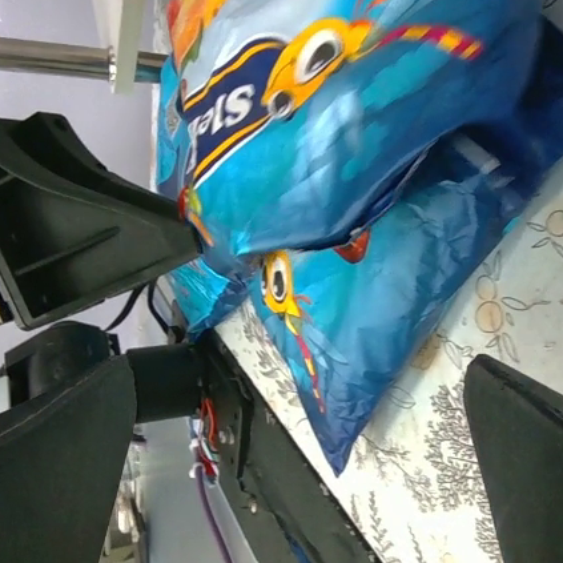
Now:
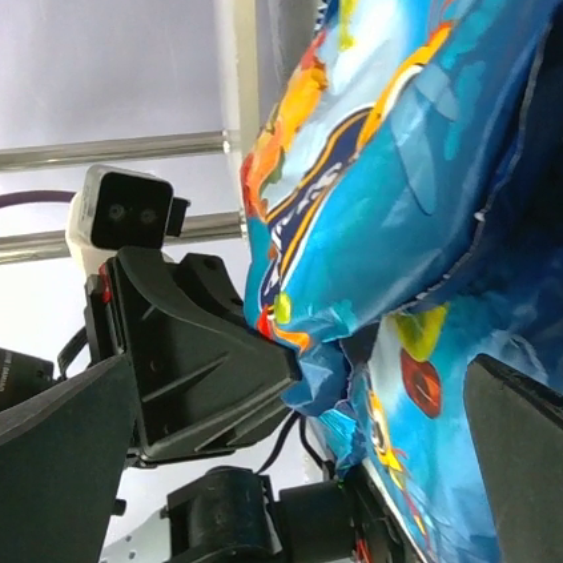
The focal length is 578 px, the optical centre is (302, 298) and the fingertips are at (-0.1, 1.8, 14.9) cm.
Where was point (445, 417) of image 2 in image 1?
[367, 262]
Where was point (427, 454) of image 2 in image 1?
[338, 298]
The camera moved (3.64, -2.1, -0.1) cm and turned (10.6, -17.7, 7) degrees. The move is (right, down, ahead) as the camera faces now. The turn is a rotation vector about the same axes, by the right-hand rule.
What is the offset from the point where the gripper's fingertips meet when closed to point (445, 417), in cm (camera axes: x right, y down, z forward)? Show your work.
In image 1: (367, 262)
Lens distortion: small
With the camera's turn undone = (367, 262) rotated by (-10.6, 17.7, -7) degrees = (563, 351)
Shift in x = 563 - 445 = 118 px
Pixels from centre = 563 - 302 = 261 px
Depth = (focal length · move right - pixels from centre · move ahead) / shift = (578 · 3.64 - 261 · (-0.1)) / 118 = (2103.92 - (-26.1)) / 118 = 2130.02 / 118 = 18.1 cm
Right of the camera = (x - centre x) · depth / focal length = (445 - 302) · 18.1 / 578 = 4.5 cm
Down from the camera = (y - centre y) · depth / focal length = (417 - 298) · 18.1 / 578 = 3.7 cm
Offset = (right, down, depth) - fingertips = (4.5, 3.7, 18.1) - (-0.1, 1.8, 14.9) = (4.6, 1.9, 3.2) cm
Would the fingertips close on that exact spot? no
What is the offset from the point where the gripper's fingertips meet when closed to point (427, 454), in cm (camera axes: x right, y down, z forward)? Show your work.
In image 1: (338, 298)
Lens distortion: small
With the camera's turn undone = (338, 298) rotated by (-10.6, 17.7, -7) degrees = (536, 394)
Shift in x = 536 - 427 = 109 px
Pixels from centre = 536 - 302 = 234 px
Depth = (focal length · move right - pixels from centre · move ahead) / shift = (578 · 3.64 - 234 · (-0.1)) / 109 = (2103.92 - (-23.4)) / 109 = 2127.32 / 109 = 19.5 cm
Right of the camera = (x - centre x) · depth / focal length = (427 - 302) · 19.5 / 578 = 4.2 cm
Down from the camera = (y - centre y) · depth / focal length = (454 - 298) · 19.5 / 578 = 5.3 cm
Offset = (right, down, depth) - fingertips = (4.2, 5.3, 19.5) - (-0.1, 1.8, 14.9) = (4.3, 3.5, 4.6) cm
Would the fingertips close on that exact spot? no
